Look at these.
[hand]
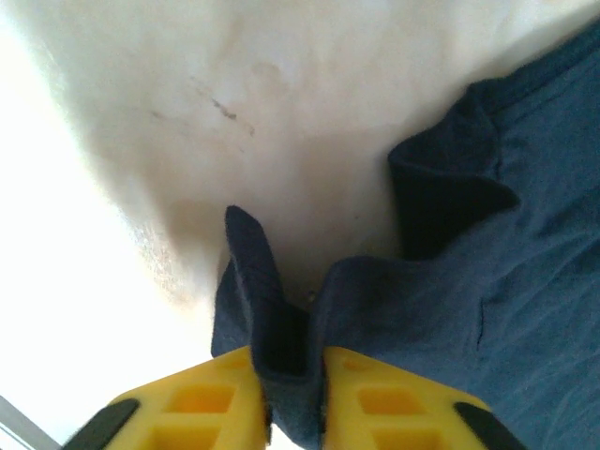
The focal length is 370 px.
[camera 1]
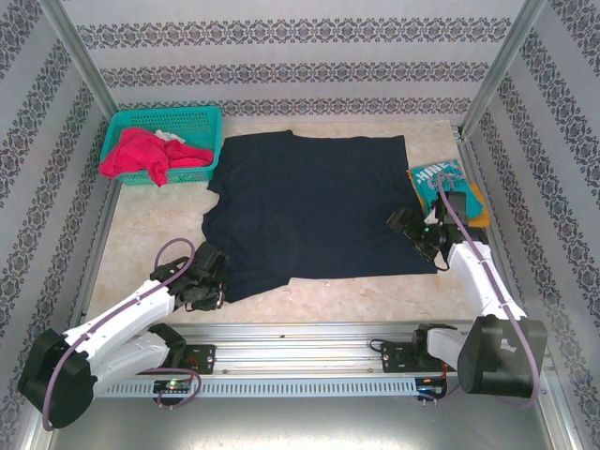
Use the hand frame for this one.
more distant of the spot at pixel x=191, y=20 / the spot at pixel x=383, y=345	spot at pixel x=383, y=345
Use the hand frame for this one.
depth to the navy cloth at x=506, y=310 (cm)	14.4
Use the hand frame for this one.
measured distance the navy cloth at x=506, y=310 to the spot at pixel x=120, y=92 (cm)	15.0
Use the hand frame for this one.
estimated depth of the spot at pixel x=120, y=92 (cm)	7.5
